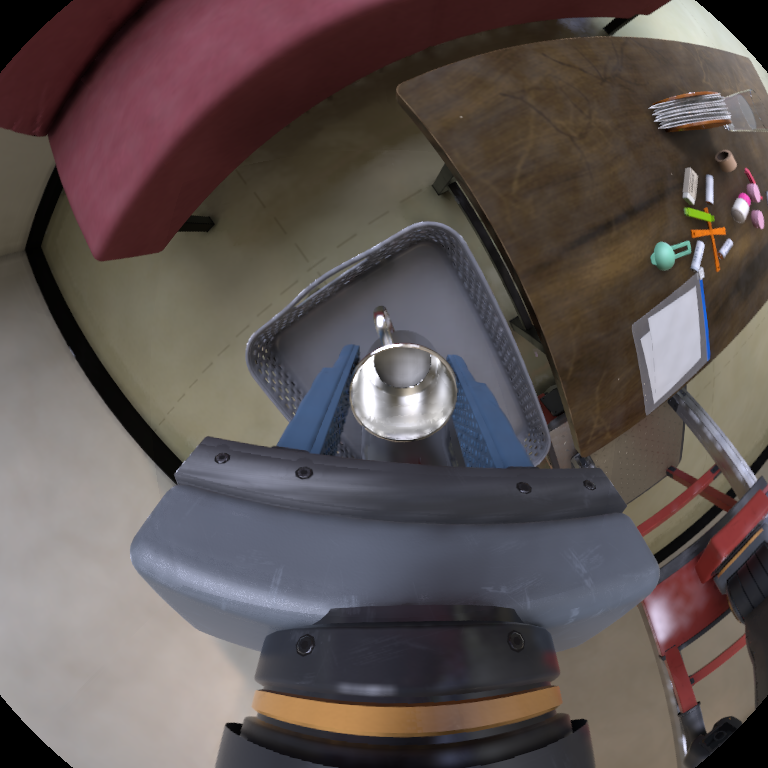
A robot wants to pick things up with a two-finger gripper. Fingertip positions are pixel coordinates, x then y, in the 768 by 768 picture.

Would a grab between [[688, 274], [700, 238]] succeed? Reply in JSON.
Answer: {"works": true}

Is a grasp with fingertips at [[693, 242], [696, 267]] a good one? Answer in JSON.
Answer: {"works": false, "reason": "slips"}

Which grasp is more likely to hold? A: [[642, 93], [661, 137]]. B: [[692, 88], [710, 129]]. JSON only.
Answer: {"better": "B", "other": "slips"}

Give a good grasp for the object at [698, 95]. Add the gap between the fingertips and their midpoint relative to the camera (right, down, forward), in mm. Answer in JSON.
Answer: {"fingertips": [[683, 87], [704, 132]], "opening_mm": 67, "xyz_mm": [402, -355, 98]}

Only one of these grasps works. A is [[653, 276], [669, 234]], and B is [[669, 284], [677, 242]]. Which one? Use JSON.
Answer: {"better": "A", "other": "misses"}

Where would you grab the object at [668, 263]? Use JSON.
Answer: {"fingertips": [[658, 275], [663, 236]]}

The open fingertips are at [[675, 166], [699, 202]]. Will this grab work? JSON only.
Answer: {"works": true}

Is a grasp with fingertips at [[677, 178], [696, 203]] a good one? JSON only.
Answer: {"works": true}

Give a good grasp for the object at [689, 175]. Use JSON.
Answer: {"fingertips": [[677, 175], [698, 197]]}

